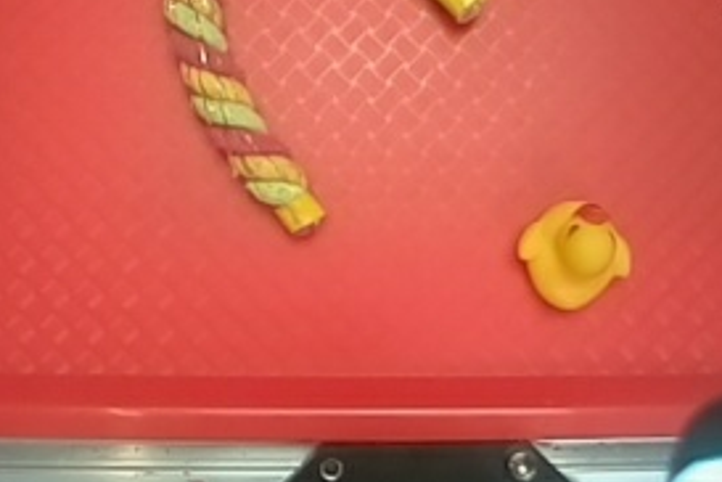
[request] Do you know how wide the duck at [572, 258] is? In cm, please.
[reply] 3.3 centimeters or so.
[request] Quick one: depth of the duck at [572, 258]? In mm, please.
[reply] Roughly 271 millimeters.
